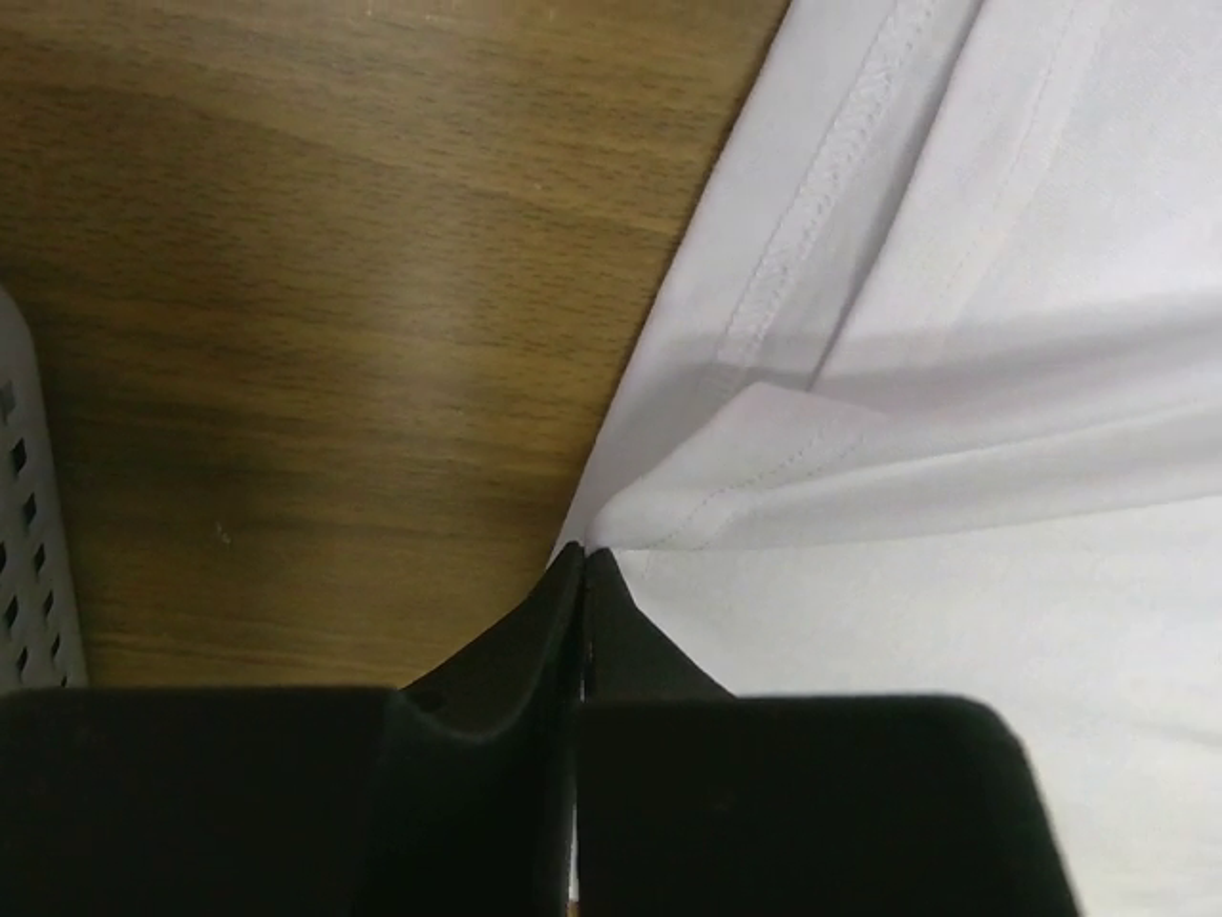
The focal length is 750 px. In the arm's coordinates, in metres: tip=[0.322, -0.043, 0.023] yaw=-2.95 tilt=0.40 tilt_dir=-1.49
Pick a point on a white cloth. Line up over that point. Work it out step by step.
White cloth: pixel (923, 463)
Going straight down, the gripper lands at: (583, 539)
Error right in the picture ≈ 0.070 m
Error up in the picture ≈ 0.015 m
Picture right, in the arm's axes = (cos(yaw), sin(yaw)) = (cos(-2.95), sin(-2.95)) = (-0.982, -0.190)
Picture up, in the arm's axes = (-sin(yaw), cos(yaw)) = (0.190, -0.982)
Move = error right × picture right + error up × picture up = 0.070 × (-0.982, -0.190) + 0.015 × (0.190, -0.982) = (-0.066, -0.028) m
Target = tip + move = (0.322, -0.043) + (-0.066, -0.028) = (0.256, -0.071) m
Length of the move = √((-0.066)² + (-0.028)²) = 0.072 m
Lined up already (within 0.02 m)? 0.072 ≥ 0.02, so no
